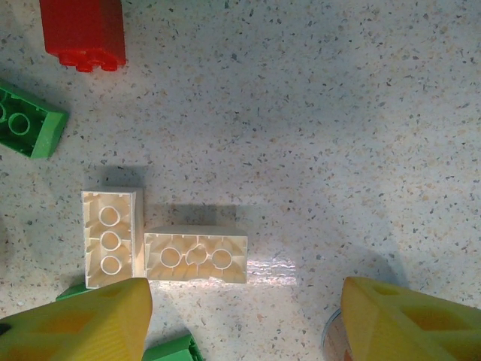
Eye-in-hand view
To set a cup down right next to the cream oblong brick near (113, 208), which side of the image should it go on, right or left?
left
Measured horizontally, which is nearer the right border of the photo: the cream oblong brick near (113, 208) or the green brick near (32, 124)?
the cream oblong brick
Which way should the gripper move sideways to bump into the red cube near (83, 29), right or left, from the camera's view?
left
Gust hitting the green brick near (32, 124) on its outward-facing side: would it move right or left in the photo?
right
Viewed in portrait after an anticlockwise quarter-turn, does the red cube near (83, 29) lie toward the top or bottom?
bottom
